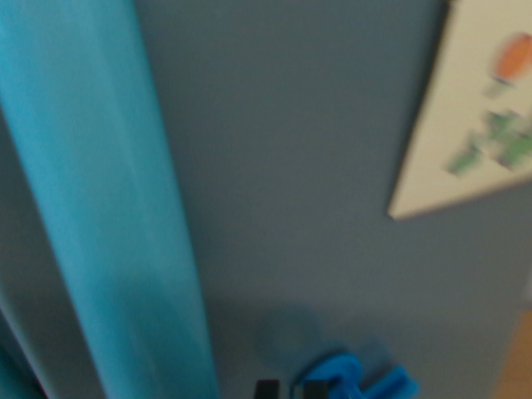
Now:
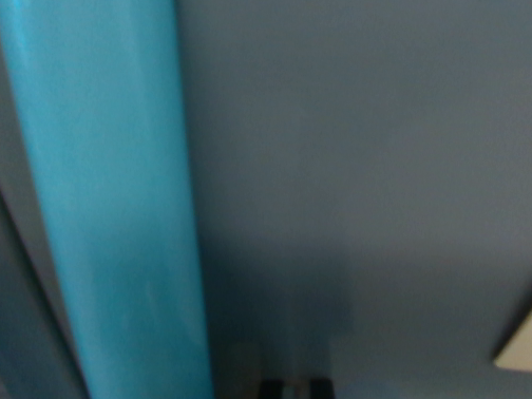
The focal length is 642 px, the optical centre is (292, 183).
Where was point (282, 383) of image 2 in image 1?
on the gripper
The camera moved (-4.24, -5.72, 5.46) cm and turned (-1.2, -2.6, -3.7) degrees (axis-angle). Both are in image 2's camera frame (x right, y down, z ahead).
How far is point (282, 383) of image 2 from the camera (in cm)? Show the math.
Same point in image 1: it moves with the camera, so can't triangulate
Estimated depth ≈ 15.3 cm
